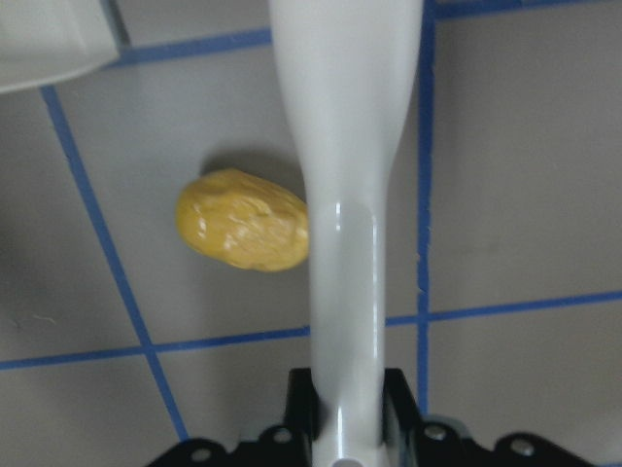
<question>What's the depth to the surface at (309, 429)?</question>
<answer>approx. 12.1 centimeters</answer>
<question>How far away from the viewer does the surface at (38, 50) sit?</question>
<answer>approx. 26.8 centimeters</answer>
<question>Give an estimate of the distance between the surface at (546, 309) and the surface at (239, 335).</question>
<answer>approx. 26.2 centimeters</answer>
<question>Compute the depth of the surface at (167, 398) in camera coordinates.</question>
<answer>approx. 41.9 centimeters</answer>
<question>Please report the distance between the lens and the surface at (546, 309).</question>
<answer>approx. 37.9 centimeters</answer>
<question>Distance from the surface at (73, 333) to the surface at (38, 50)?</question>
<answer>approx. 22.7 centimeters</answer>
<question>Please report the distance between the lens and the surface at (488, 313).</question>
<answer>approx. 38.0 centimeters</answer>
